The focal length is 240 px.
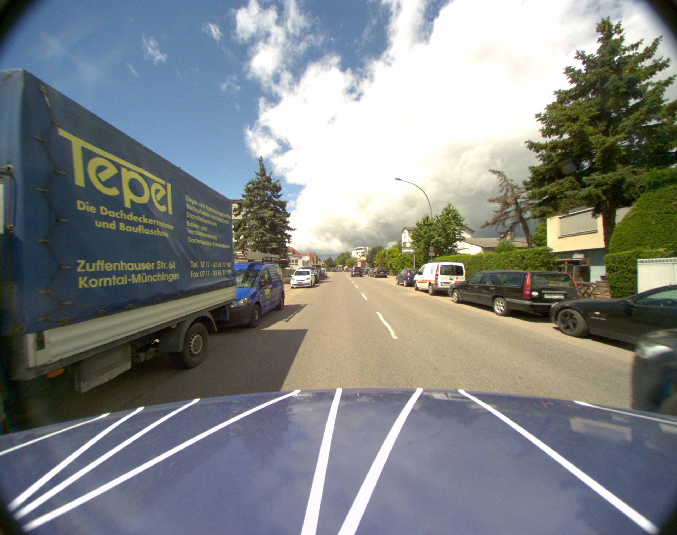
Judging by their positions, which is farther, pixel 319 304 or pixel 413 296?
pixel 413 296

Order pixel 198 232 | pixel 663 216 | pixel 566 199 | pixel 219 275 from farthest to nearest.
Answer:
pixel 566 199 → pixel 663 216 → pixel 219 275 → pixel 198 232

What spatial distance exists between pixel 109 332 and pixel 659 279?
1101 cm

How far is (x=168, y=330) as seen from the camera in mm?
3163

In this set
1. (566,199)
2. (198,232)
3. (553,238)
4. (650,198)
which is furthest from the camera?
(553,238)

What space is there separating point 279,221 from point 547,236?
26.0 m

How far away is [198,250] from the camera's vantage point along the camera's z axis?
3880 millimetres

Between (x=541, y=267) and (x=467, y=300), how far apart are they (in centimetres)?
386

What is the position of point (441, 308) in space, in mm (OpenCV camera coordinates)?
(3990, 1507, 9310)

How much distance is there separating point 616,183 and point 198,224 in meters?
13.5

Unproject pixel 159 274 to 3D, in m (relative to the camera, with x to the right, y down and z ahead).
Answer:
(-2.22, 0.06, 2.93)

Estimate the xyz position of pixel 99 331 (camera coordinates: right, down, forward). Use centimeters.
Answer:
(-223, 57, 220)

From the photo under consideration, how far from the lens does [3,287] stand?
5.28 feet

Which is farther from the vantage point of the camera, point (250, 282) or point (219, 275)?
point (250, 282)

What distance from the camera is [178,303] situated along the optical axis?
3.25 m

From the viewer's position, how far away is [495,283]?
8.22 m

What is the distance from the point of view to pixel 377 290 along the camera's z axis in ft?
53.7

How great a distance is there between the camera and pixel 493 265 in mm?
13215

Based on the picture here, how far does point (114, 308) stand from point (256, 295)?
168 inches

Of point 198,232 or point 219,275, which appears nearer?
point 198,232

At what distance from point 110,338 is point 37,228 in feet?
3.72

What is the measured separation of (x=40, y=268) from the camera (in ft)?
5.91

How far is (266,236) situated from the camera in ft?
78.4
